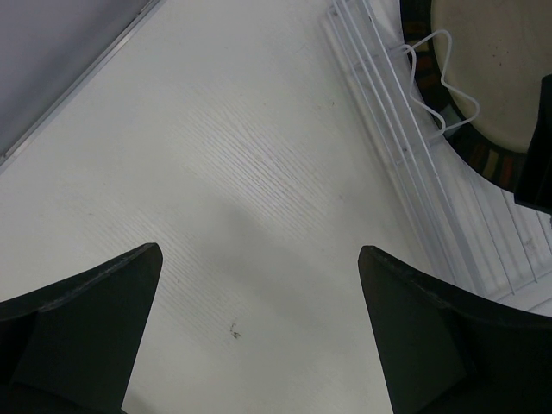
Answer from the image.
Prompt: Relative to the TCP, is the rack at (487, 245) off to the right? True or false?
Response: true

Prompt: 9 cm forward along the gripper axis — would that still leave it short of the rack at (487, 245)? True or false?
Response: true

